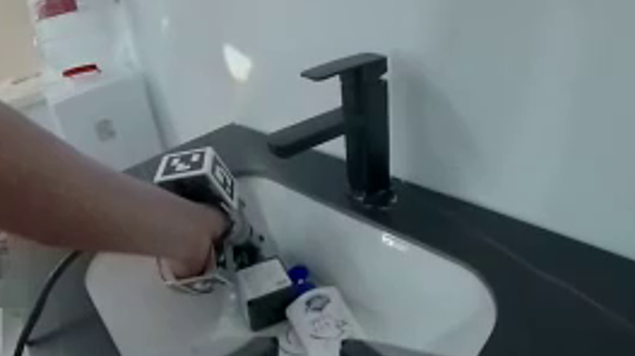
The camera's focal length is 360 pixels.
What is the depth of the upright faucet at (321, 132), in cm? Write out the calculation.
True size ≈ 14.4 cm
Endpoints: (272, 134), (388, 130)
Size in the image = √((388 − 272)² + (134 − 130)²) = 116 px
Distance = focal length × true size ÷ size in the image = 360 × 14.4 ÷ 116 = 44.7 cm
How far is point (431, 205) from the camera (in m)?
0.451
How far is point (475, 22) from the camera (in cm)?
35.8
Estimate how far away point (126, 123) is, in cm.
104.3
